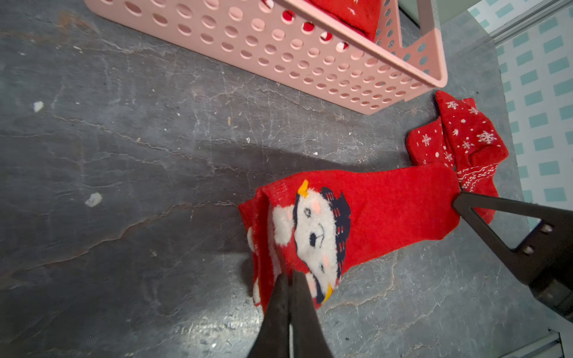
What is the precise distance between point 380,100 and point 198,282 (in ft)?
0.747

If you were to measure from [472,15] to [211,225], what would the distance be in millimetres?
851

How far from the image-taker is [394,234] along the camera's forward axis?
0.188 meters

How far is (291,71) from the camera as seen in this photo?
0.179m

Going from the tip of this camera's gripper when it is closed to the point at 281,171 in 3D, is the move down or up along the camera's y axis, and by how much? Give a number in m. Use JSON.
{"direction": "up", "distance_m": 0.052}

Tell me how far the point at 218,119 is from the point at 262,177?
0.189 feet

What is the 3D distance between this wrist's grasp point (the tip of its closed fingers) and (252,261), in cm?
7.2

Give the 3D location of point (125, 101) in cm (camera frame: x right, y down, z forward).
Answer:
(-11.2, -4.6, 13.7)

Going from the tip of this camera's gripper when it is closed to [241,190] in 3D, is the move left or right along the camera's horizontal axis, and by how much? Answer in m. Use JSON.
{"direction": "left", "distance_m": 0.039}

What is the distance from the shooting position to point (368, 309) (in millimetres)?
204

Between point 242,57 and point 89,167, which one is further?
point 242,57

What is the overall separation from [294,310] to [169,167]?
0.124 meters

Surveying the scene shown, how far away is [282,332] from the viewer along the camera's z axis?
62mm

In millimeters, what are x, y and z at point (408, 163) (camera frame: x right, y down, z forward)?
(167, -13, 281)

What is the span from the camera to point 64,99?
0.403 feet

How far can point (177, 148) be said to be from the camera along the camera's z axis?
0.147 metres

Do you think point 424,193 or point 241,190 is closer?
point 241,190

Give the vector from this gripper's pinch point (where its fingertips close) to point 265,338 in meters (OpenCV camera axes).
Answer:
(-0.007, -0.004, -0.035)

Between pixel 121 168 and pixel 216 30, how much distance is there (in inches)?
4.28

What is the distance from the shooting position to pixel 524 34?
1.881ft

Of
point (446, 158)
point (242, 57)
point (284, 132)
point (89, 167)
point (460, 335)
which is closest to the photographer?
point (89, 167)

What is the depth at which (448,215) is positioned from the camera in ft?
0.725

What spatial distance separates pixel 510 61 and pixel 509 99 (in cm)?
11.3

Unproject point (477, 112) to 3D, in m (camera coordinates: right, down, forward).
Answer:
(0.325, -0.099, 0.345)

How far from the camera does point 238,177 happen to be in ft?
0.540

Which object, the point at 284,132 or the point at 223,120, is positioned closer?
the point at 223,120

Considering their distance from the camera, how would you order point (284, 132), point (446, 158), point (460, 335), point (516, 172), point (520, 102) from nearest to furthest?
1. point (284, 132)
2. point (460, 335)
3. point (446, 158)
4. point (516, 172)
5. point (520, 102)
